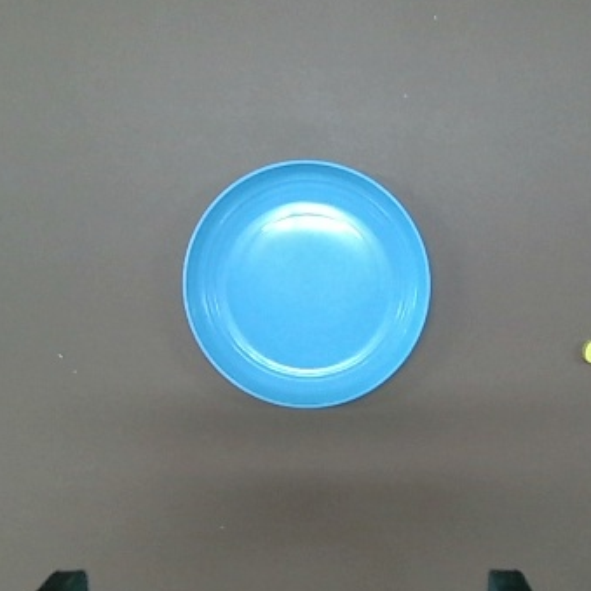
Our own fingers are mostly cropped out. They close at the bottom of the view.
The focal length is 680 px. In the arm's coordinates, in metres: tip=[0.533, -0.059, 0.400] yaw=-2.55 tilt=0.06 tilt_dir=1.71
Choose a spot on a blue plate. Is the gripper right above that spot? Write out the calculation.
Blue plate: at (305, 262)
Where the gripper would land: (334, 336)
Error right in the image ≈ -0.022 m
Error up in the image ≈ 0.062 m
Image right, in the arm's axes = (cos(yaw), sin(yaw)) = (cos(-2.55), sin(-2.55)) = (-0.830, -0.558)
Image up, in the arm's axes = (-sin(yaw), cos(yaw)) = (0.558, -0.830)
Move = error right × image right + error up × image up = -0.022 × (-0.830, -0.558) + 0.062 × (0.558, -0.830) = (0.053, -0.039) m
New position = tip + move = (0.533, -0.059) + (0.053, -0.039) = (0.586, -0.098) m
Distance to move = √(0.053² + (-0.039)²) = 0.066 m
Lined up (within 0.02 m)? 0.066 ≥ 0.02, so no
